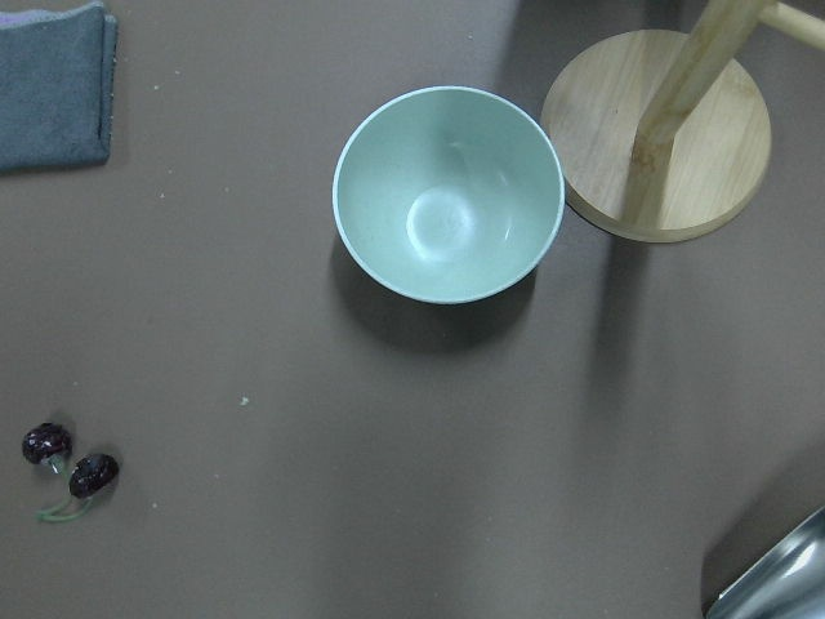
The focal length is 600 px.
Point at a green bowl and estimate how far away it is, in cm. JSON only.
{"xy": [447, 186], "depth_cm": 39.3}
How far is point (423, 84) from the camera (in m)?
0.421
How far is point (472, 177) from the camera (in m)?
0.390
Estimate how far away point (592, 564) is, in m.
0.349
